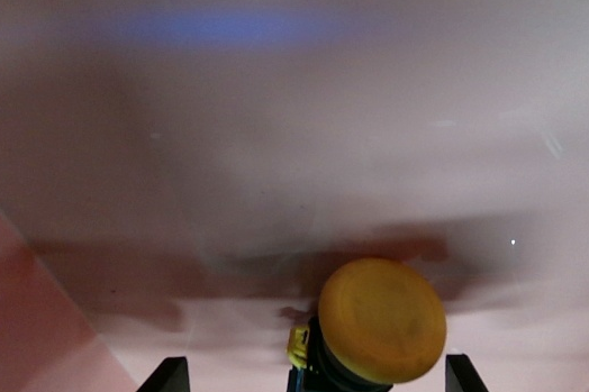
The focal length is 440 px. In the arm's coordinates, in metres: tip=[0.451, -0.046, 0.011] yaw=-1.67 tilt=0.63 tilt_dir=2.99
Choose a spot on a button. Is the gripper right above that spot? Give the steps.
Button: at (367, 342)
Going straight down, the gripper lands at: (318, 362)
Error right in the picture ≈ 0.017 m
Error up in the picture ≈ 0.045 m
Picture right, in the arm's axes = (cos(yaw), sin(yaw)) = (cos(-1.67), sin(-1.67)) = (-0.099, -0.995)
Picture up, in the arm's axes = (-sin(yaw), cos(yaw)) = (0.995, -0.099)
Move = error right · picture right + error up · picture up = 0.017 · (-0.099, -0.995) + 0.045 · (0.995, -0.099) = (0.043, -0.021) m
Target = tip + move = (0.451, -0.046) + (0.043, -0.021) = (0.494, -0.067) m
Distance to move = √(0.043² + (-0.021)²) = 0.048 m
Lined up (within 0.02 m)? 0.048 ≥ 0.02, so no
